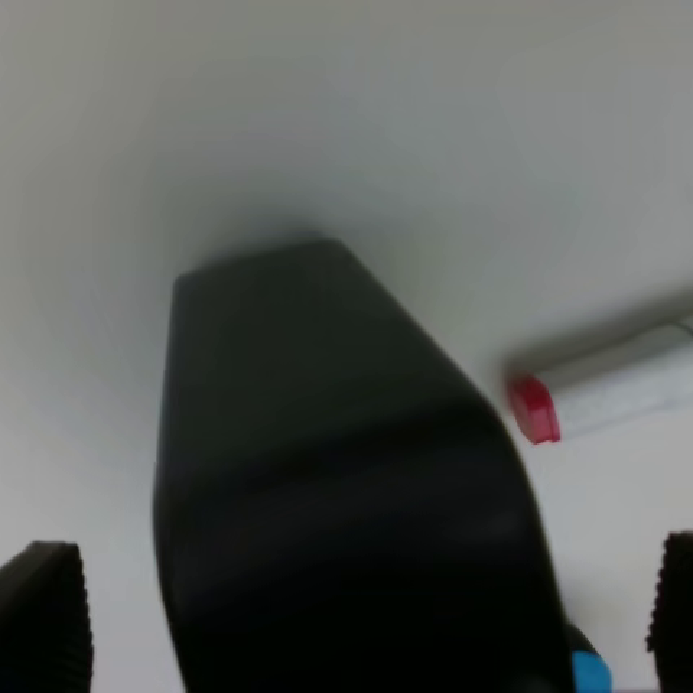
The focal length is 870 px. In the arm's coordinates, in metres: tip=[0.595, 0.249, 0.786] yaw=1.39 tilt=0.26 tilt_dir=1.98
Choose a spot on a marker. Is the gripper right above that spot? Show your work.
Marker: pixel (659, 368)
Where the gripper would land: (301, 426)
Gap right in the picture ≈ 0.069 m
Gap up in the picture ≈ 0.012 m
Picture right, in the arm's axes = (cos(yaw), sin(yaw)) = (cos(1.39), sin(1.39)) = (0.180, 0.984)
Picture up, in the arm's axes = (-sin(yaw), cos(yaw)) = (-0.984, 0.180)
Move = gap right × picture right + gap up × picture up = 0.069 × (0.180, 0.984) + 0.012 × (-0.984, 0.180) = (0.001, 0.070) m
New position = tip + move = (0.595, 0.249) + (0.001, 0.070) = (0.596, 0.319) m
Length of the move = √(0.001² + 0.070²) = 0.070 m
Lined up (within 0.02 m)? 0.070 ≥ 0.02, so no
